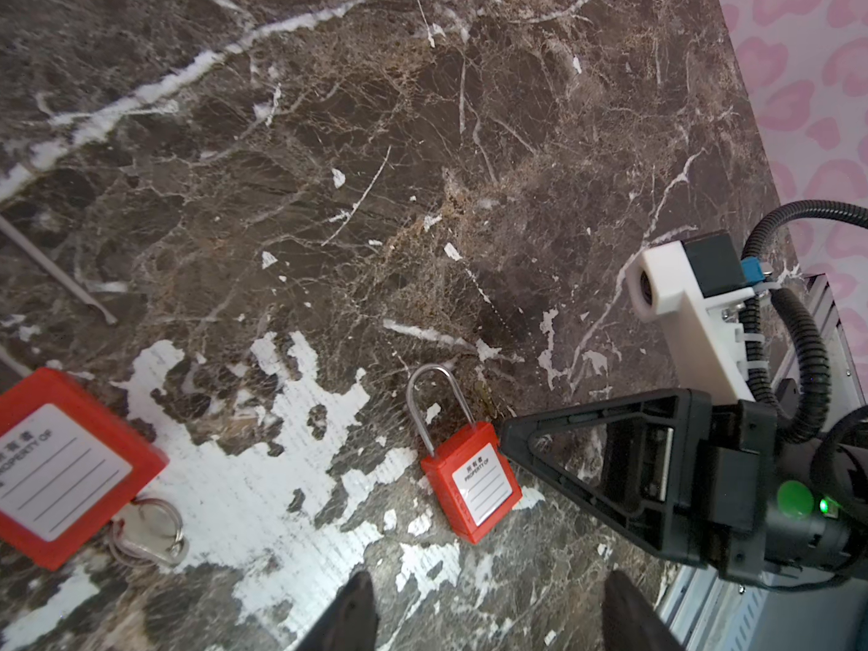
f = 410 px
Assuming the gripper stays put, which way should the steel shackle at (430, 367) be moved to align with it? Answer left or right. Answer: right
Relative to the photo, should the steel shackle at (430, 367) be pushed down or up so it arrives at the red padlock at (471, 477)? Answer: down
